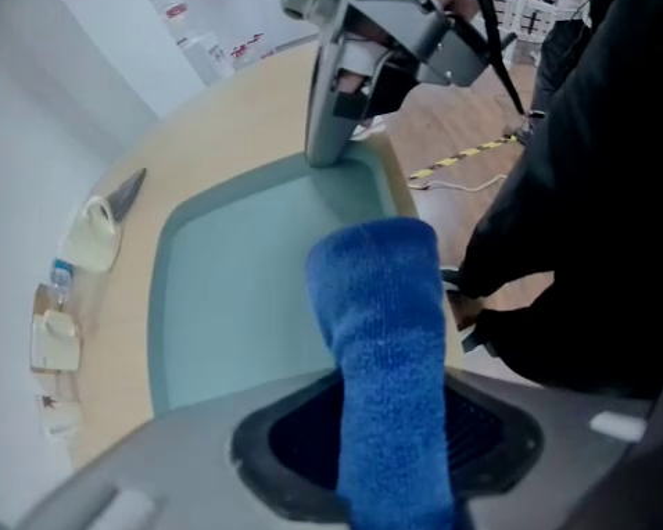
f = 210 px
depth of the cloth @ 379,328 Estimated at 7.6cm.
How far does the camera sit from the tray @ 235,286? Looks like 16.4cm.
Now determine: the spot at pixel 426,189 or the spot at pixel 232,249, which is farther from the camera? The spot at pixel 426,189, I'd say.
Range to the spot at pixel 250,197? Estimated at 19.3cm.
